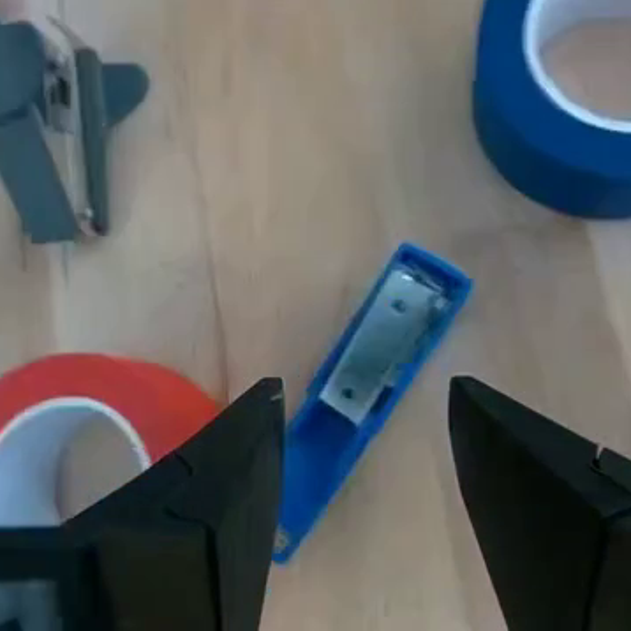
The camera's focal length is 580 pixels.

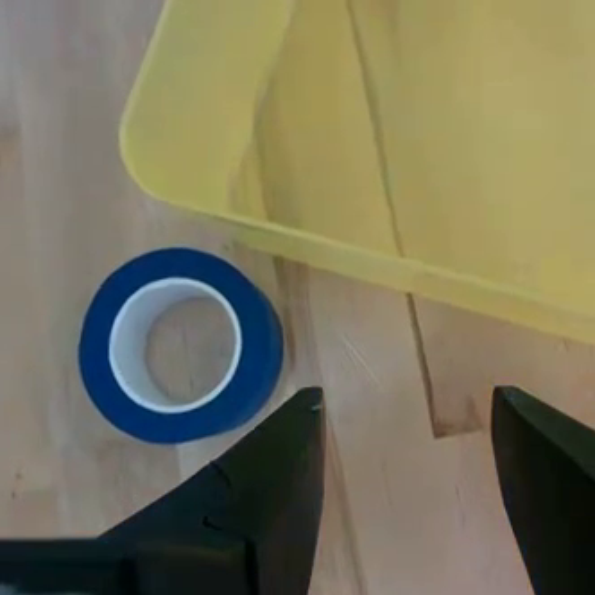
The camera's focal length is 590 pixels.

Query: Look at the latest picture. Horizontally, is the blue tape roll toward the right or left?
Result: left
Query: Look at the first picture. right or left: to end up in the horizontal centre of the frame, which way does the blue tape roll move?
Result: left
